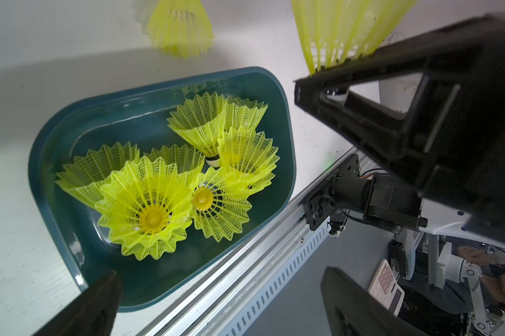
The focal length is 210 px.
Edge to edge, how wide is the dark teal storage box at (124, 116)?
Just about 0.16 m.
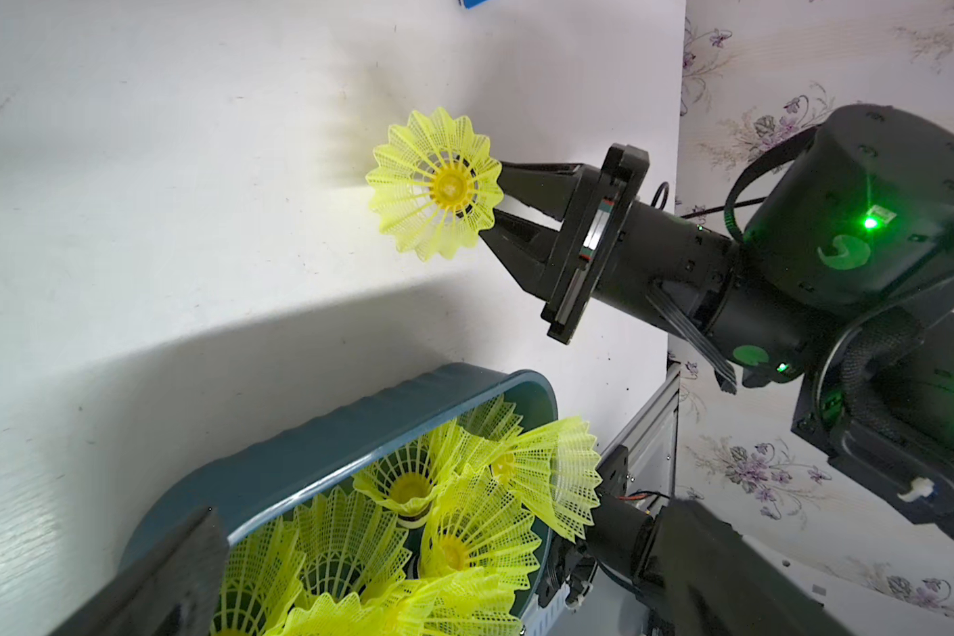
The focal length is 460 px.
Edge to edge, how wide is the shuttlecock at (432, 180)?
Just about 0.06 m.
